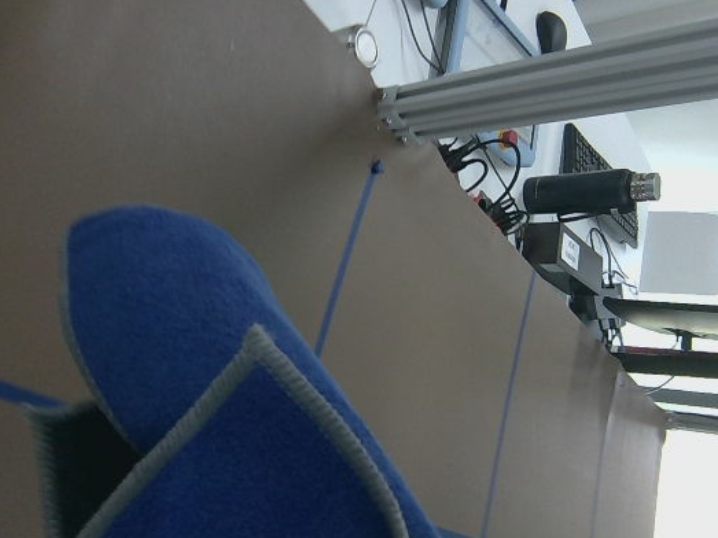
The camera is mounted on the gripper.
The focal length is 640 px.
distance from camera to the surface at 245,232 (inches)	21.4
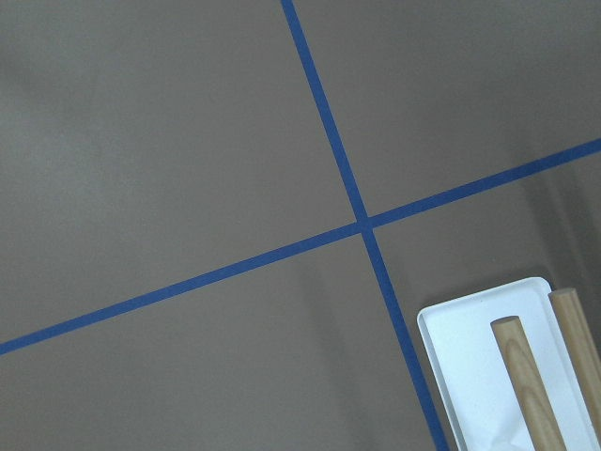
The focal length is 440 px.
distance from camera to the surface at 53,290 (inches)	16.2
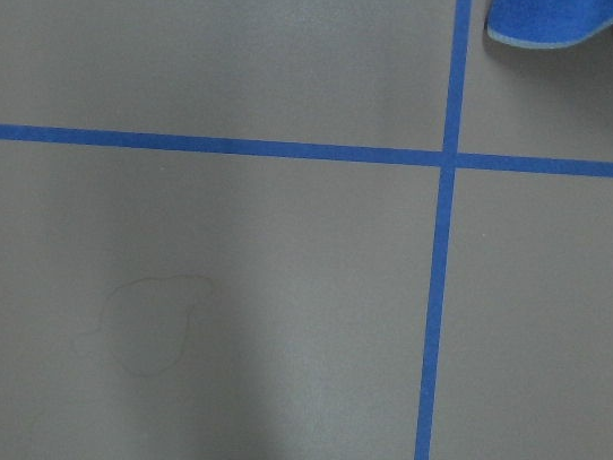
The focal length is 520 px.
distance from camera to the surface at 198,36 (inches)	13.6
